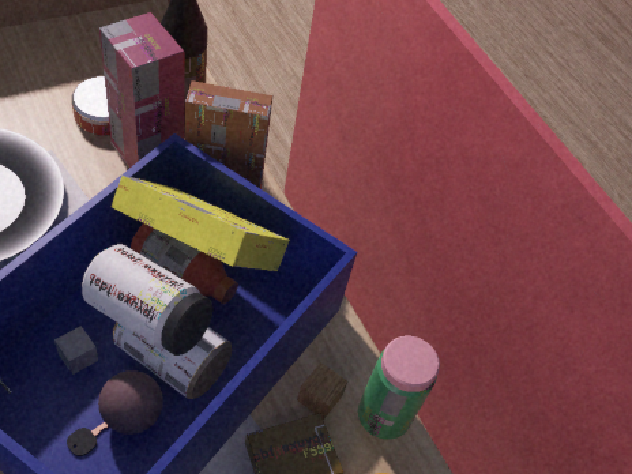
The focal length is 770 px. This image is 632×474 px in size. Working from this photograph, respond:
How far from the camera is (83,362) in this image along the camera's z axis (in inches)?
32.73

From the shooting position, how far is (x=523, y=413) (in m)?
1.20

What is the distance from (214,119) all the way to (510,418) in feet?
2.31

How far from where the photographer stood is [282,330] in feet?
2.52

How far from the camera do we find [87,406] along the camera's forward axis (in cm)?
81.4

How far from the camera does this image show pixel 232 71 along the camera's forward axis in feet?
6.85

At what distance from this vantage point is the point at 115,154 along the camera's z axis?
103.6 centimetres

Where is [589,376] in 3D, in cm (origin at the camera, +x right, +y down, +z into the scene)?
(36.9, 18.9, 103.6)

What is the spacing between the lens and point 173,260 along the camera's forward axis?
0.88 meters

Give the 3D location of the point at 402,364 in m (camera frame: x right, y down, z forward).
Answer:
(0.085, 0.125, 0.751)

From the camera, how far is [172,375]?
79.4cm

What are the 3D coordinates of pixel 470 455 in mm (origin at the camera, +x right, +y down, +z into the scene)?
(283, 401, 1397)

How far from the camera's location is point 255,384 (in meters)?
0.78
